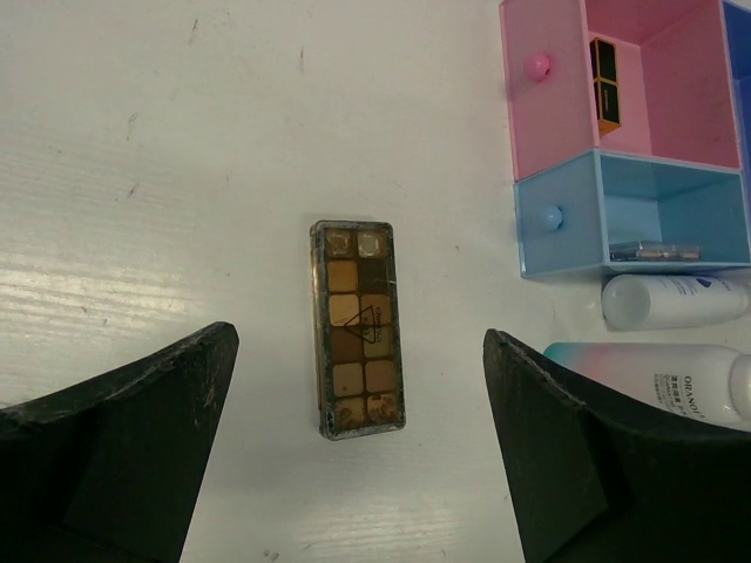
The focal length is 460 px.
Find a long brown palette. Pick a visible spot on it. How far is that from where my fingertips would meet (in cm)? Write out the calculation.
Where the fingertips would meet: pixel (356, 337), depth ≈ 14.9 cm
Long brown palette: pixel (358, 345), depth ≈ 28.1 cm
Forward = object depth - fingertip depth = 28.1 - 14.9 = 13.2 cm
Right of the fingertips ≈ -0.4 cm
Down from the fingertips ≈ 2.0 cm
Straight-line distance = sqrt(forward^2 + right^2 + down^2) = sqrt(13.2^2 + (-0.4)^2 + 2.0^2) = 13.4 cm
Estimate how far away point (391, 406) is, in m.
0.285
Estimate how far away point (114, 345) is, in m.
0.231
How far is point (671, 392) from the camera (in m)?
0.254
